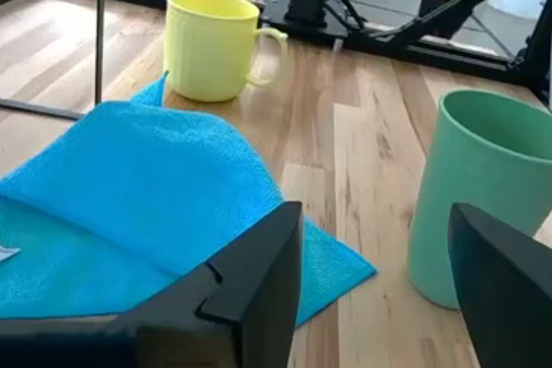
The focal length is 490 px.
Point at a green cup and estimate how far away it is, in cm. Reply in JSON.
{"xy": [508, 155], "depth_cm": 24.0}
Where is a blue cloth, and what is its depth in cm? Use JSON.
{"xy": [142, 191], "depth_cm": 29.3}
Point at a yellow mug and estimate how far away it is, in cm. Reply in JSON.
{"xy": [212, 32], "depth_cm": 43.8}
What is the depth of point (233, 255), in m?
0.077
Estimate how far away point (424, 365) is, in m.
0.267
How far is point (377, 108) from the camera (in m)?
0.569
